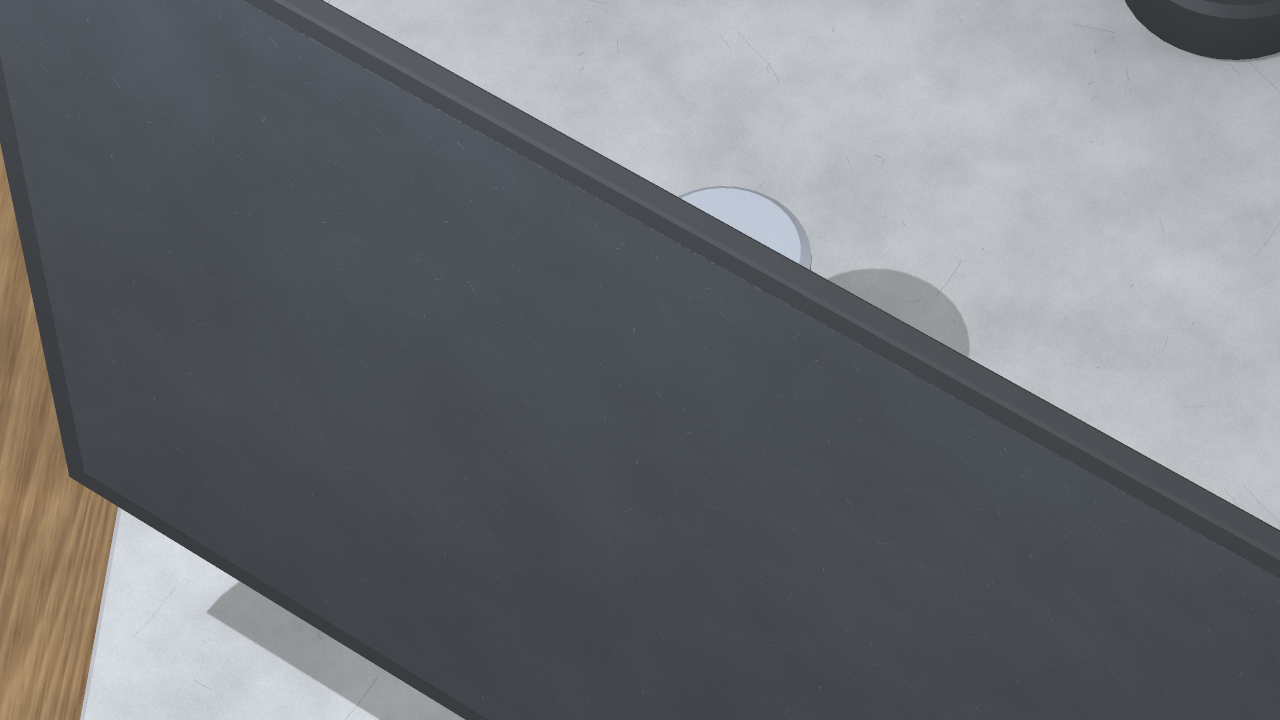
### What distance is the surface at column 318, row 627 from the camera at?
5.2 ft

### Guess how far the surface at column 301, row 215 is from the lens.
4.5 ft

### How far would I have to move to get from the surface at column 944, row 94 to the surface at column 596, row 419 in a straight line?
1.9 ft

### how far away is the surface at column 318, row 627 from the surface at column 432, row 491
0.5 ft

